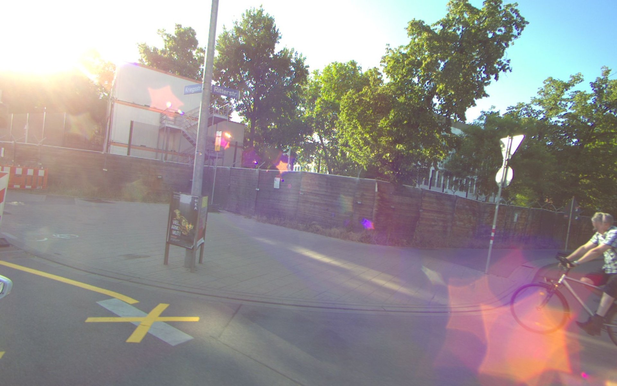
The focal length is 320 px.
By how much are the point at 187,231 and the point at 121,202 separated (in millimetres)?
11283

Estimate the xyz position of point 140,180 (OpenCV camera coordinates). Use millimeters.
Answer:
(-8854, -1053, 16538)

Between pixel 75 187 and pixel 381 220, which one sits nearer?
pixel 381 220

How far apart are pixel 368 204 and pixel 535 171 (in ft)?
41.0

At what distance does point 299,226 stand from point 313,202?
111 cm

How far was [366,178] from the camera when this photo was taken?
41.4 feet

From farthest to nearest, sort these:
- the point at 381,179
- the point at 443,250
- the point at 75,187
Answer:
the point at 75,187 > the point at 443,250 > the point at 381,179

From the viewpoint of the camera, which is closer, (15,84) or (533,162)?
(533,162)

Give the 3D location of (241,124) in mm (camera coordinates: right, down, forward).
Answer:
(-8572, -9212, 39661)

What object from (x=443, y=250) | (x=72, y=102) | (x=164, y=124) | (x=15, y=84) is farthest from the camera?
(x=72, y=102)

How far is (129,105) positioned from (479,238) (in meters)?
23.5

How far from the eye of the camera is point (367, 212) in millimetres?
11366

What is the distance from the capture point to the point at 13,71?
31.9 metres

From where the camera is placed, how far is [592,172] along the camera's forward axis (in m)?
22.7

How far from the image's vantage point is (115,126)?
2192 centimetres

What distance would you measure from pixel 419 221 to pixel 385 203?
6.29 feet

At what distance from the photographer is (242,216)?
14508 millimetres

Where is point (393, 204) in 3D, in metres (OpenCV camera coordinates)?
(3.09, 0.10, 11.70)

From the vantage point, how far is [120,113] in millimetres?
22005

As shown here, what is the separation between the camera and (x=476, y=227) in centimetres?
1509

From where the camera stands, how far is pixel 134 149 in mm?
22642

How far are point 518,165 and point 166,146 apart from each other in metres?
20.2

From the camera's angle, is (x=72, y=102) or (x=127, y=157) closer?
(x=127, y=157)
